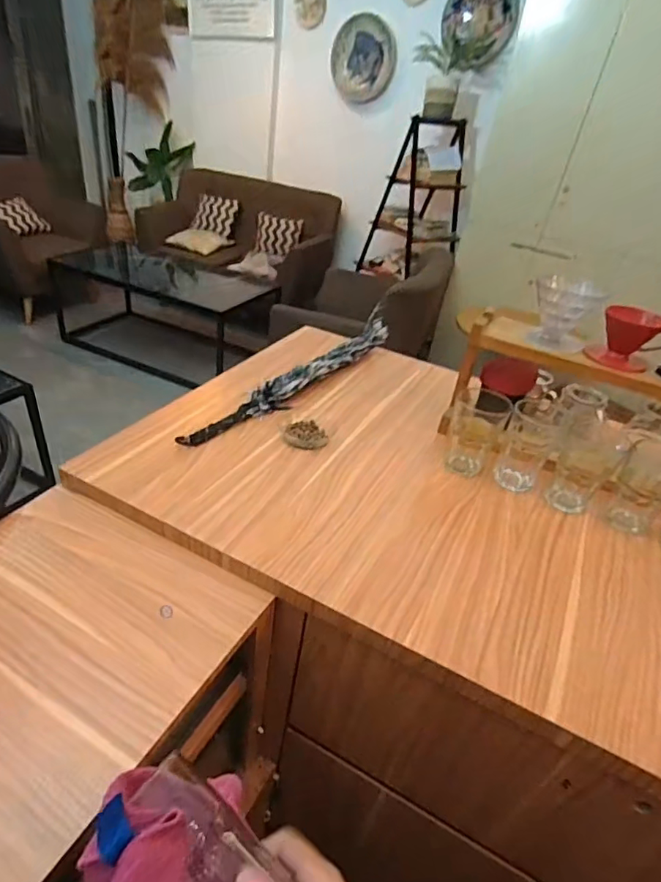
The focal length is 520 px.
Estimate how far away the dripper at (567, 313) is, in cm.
86.1
